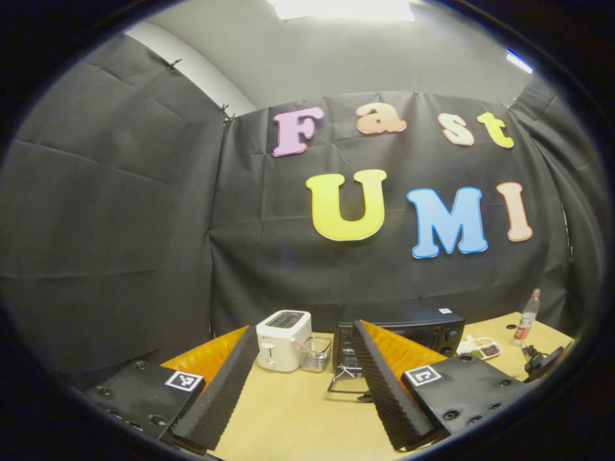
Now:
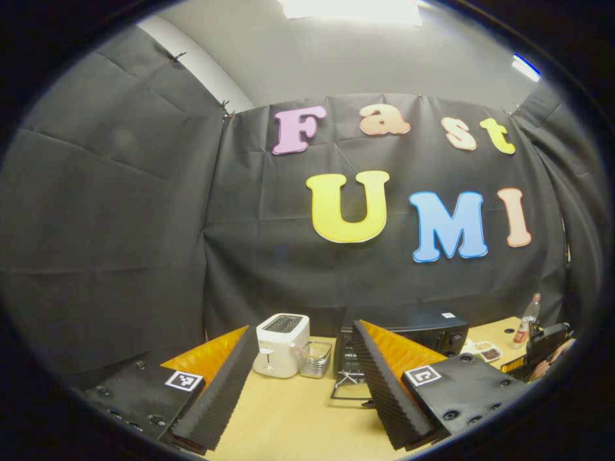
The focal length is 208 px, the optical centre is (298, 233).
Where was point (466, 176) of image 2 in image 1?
[464, 171]
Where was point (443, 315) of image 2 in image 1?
[440, 311]
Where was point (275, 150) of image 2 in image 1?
[275, 152]
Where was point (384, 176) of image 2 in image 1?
[382, 174]
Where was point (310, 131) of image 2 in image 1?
[309, 132]
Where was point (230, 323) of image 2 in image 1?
[236, 321]
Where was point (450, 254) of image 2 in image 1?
[449, 249]
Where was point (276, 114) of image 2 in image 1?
[275, 117]
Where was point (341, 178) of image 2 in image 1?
[340, 178]
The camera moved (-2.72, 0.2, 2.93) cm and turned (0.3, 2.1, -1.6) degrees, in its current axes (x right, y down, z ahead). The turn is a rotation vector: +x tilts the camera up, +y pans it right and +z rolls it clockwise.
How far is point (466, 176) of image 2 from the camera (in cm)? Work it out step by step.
Same point in image 1: (464, 171)
Lens distortion: too large to triangulate
Depth by eye ≈ 70.3 cm
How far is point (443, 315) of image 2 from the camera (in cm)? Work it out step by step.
Same point in image 1: (440, 311)
Lens distortion: too large to triangulate
Depth by eye ≈ 45.6 cm
